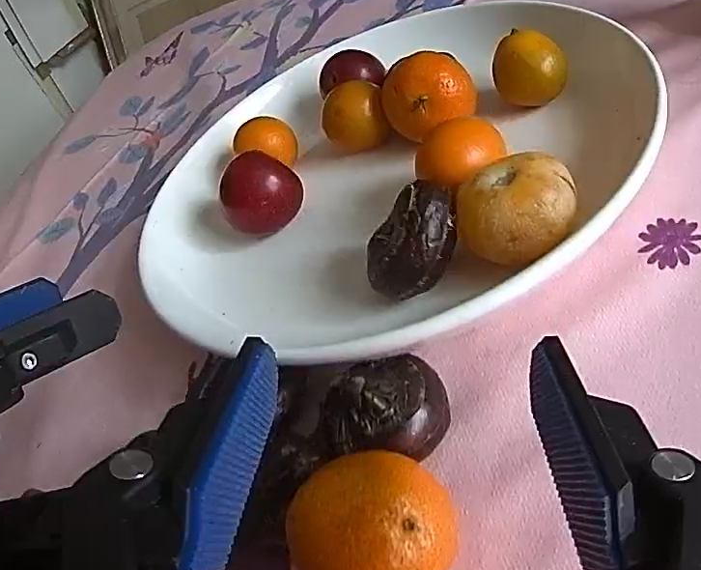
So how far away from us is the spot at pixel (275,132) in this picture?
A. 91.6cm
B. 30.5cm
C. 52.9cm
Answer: B.
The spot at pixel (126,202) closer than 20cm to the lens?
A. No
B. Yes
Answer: A.
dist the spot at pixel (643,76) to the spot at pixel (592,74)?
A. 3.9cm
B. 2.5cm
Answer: A.
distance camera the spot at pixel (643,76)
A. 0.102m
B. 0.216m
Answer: B.
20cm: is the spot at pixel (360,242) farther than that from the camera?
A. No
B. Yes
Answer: B.
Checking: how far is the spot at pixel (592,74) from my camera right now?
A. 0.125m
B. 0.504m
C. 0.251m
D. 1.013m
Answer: C.
